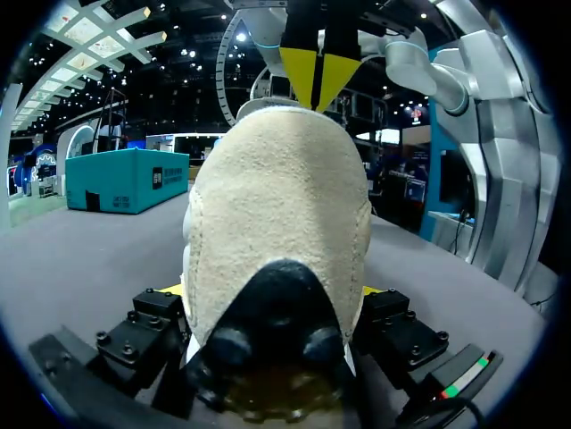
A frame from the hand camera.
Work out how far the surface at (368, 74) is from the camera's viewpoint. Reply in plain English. About 225 cm.
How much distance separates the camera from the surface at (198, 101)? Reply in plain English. The camera is 377 cm from the surface at (198, 101).
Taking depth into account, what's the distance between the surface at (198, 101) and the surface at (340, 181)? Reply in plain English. About 505 cm apart.
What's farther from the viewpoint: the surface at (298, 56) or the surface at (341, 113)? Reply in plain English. The surface at (341, 113), I'd say.
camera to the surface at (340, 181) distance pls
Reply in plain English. Roughly 6 cm.
